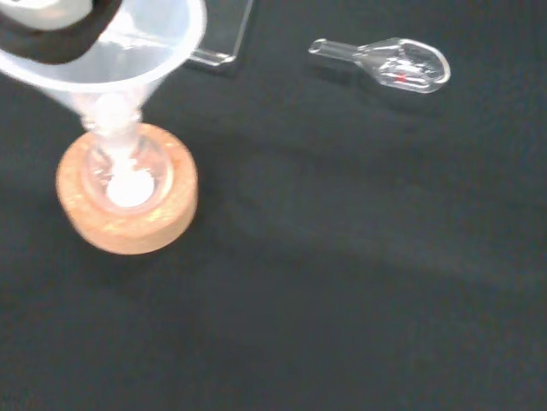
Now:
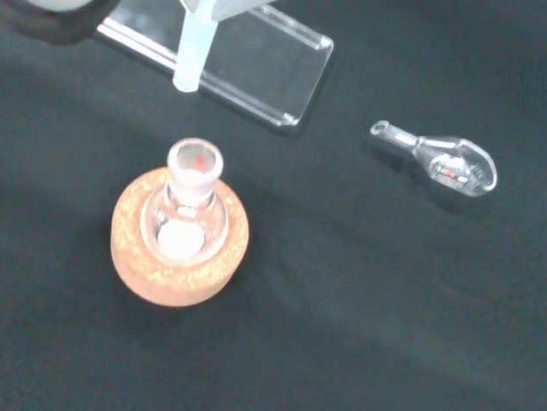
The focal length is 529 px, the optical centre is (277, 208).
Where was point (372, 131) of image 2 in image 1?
[311, 51]
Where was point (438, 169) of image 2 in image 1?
[387, 74]
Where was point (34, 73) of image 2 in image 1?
out of view
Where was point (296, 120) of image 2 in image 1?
[231, 57]
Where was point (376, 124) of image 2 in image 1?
[313, 44]
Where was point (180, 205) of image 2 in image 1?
[113, 154]
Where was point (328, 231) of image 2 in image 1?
[283, 157]
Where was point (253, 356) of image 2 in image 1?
[225, 287]
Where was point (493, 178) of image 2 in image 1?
[445, 70]
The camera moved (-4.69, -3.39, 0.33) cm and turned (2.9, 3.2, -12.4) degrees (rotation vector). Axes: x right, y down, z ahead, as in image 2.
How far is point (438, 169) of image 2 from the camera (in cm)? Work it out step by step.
In image 1: (387, 74)
Lens distortion: small
With the camera's turn undone = (387, 74) rotated by (-2.9, -3.2, 12.4) degrees = (378, 126)
Disparity in x = 378 - 438 = -60 px
Pixels from centre = 378 - 277 = 101 px
Depth = (focal length * move right - pixels from centre * move ahead) / disparity = (529 * (-4.69) - 101 * 0.33) / (-60) = (-2481.01 - 33.33) / (-60) = -2514.34 / (-60) = 41.9 cm
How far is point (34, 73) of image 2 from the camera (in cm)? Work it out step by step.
In image 1: out of view, so can't triangulate
Estimated depth ≈ 35.6 cm
